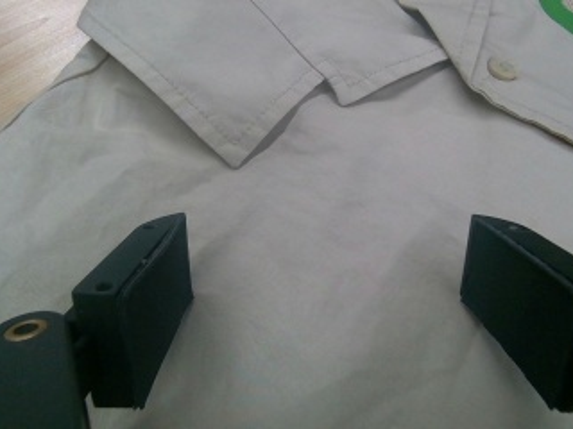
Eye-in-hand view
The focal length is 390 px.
| point <271, 222> z-depth (cm) | 11.1 |
| straight-line distance point <491, 261> to point <543, 340> (cm) | 1.7 |
| more distant of point <99, 67> / point <491, 261> | point <99, 67> |
| estimated depth of point <450, 395> (cm) | 8.7 |
| camera-to-point <142, 299> distance (cm) | 6.9 |
| point <543, 340> z-depth (cm) | 6.5 |
| camera-to-point <493, 258> distance (cm) | 7.7 |
| spatial distance point <99, 67> to point <271, 222> (cm) | 8.9 |
